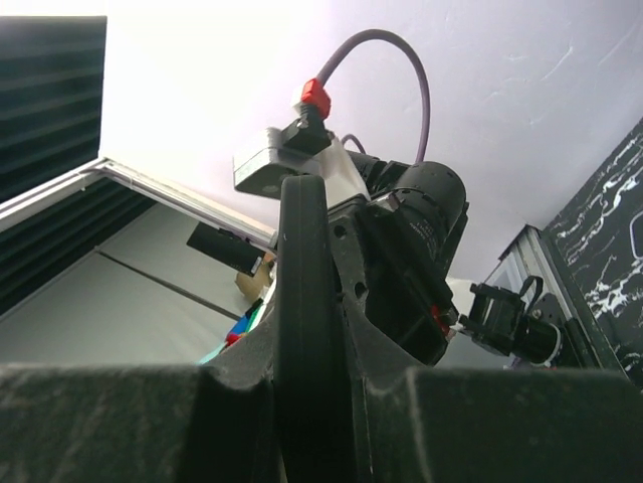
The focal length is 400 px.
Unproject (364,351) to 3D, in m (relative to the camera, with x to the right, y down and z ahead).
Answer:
(0.009, 0.023, 0.087)

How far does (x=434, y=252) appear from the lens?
0.243 metres

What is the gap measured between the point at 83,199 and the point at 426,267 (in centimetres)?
352.7

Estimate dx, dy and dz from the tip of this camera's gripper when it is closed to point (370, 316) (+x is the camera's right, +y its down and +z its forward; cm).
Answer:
(2.7, 1.8, 6.0)

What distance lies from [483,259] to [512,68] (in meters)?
0.381

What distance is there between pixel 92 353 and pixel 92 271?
75.0 centimetres

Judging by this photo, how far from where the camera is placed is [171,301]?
3.267m

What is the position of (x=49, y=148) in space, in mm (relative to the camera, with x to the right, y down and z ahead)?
(-1852, -659, 2647)

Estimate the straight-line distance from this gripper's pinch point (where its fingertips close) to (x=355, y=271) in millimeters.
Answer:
56

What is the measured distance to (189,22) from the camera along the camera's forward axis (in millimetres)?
745

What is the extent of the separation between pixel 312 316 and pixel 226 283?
359.3cm

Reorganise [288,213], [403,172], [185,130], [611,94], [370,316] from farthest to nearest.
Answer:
[185,130] → [611,94] → [403,172] → [370,316] → [288,213]

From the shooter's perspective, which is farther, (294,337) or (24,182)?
(24,182)

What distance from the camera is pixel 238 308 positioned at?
3419 mm

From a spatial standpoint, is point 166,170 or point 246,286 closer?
point 166,170

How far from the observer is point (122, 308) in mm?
3111

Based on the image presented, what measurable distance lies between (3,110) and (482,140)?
2.735 meters

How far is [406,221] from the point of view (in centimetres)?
21.5

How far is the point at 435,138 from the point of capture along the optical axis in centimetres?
74.7

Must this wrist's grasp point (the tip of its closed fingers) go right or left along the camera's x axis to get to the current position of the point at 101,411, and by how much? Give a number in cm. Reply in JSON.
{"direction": "left", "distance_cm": 1.6}

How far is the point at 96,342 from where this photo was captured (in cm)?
288.0

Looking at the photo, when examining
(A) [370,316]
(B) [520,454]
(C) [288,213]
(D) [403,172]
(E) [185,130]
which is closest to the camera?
(B) [520,454]

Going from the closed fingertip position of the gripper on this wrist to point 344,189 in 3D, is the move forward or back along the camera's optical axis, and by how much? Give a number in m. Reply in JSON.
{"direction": "forward", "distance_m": 0.071}

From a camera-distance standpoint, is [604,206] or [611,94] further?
[611,94]

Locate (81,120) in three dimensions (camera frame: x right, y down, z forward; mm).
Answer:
(-1729, -900, 2804)

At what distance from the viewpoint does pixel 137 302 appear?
317.9cm

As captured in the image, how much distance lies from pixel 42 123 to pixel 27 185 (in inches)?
16.86
